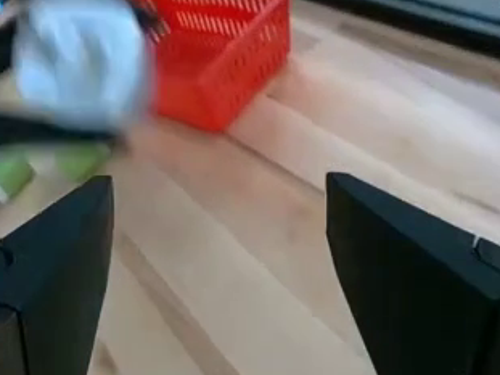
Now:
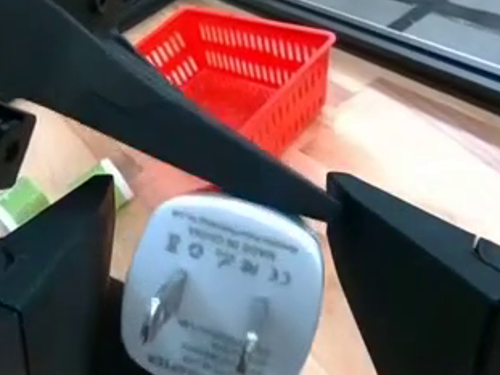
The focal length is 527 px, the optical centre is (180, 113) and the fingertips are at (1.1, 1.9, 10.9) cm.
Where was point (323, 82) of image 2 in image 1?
[286, 30]
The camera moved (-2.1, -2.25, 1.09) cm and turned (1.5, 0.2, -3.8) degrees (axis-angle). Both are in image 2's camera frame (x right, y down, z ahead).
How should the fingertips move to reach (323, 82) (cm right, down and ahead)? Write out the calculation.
Same point in image 1: (286, 30)
Lens distortion: small
Corrected for the turn = (286, 30) rotated by (-1.5, -0.2, 3.8) degrees = (288, 51)
Shift in x = 288 - 323 = -35 px
Pixels from centre = 288 - 180 = 108 px
Depth = (focal length * move right - pixels from centre * move ahead) / shift = (527 * (-2.1) - 108 * 1.09) / (-35) = (-1106.7 - 117.72) / (-35) = -1224.42 / (-35) = 35.0 cm
Right of the camera = (x - centre x) * depth / focal length = (323 - 180) * 35.0 / 527 = 9.5 cm
Down from the camera = (y - centre y) * depth / focal length = (82 - 113) * 35.0 / 527 = -2.1 cm
Offset = (right, down, depth) - fingertips = (9.5, -2.1, 35.0) - (1.1, 1.9, 10.9) = (8.4, -4.0, 24.1) cm
Between the fingers? no
